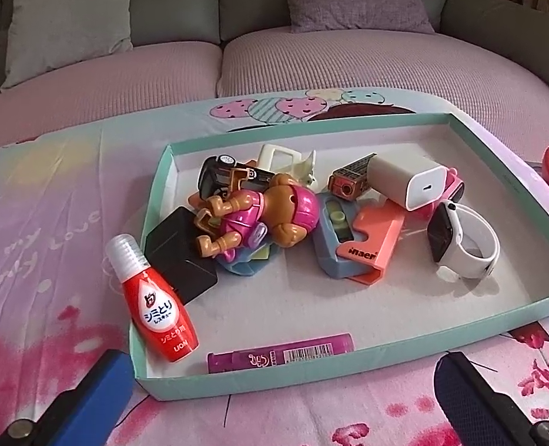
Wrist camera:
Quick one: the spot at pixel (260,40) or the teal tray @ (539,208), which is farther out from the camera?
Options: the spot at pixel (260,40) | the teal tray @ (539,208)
the spot at pixel (260,40)
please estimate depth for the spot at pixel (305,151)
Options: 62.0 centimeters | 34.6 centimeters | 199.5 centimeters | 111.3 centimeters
34.6 centimeters
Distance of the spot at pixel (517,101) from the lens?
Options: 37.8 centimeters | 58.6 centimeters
58.6 centimeters
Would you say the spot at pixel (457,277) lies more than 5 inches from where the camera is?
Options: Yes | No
Yes
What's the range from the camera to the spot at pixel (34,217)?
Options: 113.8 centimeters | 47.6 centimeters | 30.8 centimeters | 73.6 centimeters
30.8 centimeters
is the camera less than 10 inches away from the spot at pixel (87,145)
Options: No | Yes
No
